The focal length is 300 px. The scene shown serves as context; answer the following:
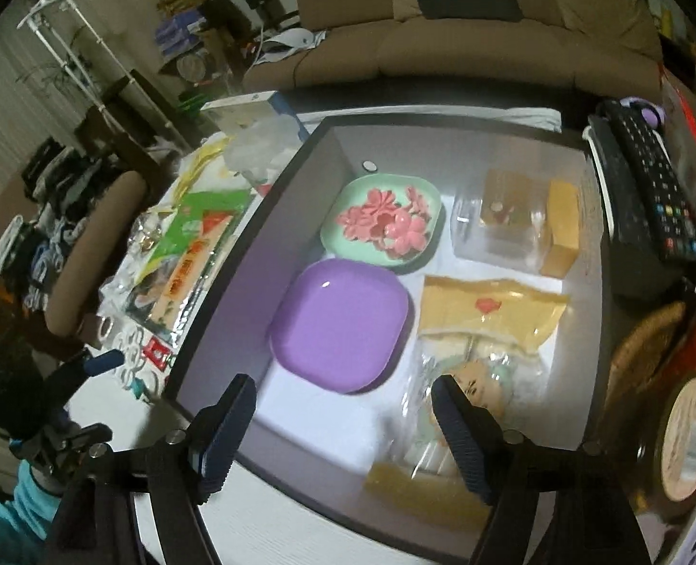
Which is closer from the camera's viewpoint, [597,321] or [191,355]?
[597,321]

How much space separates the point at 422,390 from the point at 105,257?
3.753 ft

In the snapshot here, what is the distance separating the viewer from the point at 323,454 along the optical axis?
239 mm

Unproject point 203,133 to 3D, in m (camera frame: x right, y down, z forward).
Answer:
(-0.858, -0.907, 1.470)

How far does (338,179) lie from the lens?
13.50 inches

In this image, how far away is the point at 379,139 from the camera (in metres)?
0.303

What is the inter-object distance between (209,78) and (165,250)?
135.6 centimetres

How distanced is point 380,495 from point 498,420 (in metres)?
0.102

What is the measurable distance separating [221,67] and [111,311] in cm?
158.8

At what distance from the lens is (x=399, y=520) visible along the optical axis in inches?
5.66

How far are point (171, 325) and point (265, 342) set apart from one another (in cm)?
19.7

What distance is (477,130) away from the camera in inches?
9.37

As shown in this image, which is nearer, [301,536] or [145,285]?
[301,536]

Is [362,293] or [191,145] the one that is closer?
[362,293]

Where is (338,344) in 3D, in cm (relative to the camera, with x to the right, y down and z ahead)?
(-0.9, 6.0, 28.0)

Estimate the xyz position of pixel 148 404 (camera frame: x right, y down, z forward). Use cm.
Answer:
(-29.0, 17.4, 33.1)

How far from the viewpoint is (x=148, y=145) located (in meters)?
1.238

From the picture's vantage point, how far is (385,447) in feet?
0.740

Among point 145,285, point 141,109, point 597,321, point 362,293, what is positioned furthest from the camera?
point 141,109

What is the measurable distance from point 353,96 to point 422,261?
2.886ft

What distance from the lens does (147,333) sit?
402 mm

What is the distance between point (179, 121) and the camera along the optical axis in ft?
4.007

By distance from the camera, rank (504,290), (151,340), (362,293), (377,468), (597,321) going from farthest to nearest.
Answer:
(151,340)
(362,293)
(504,290)
(377,468)
(597,321)
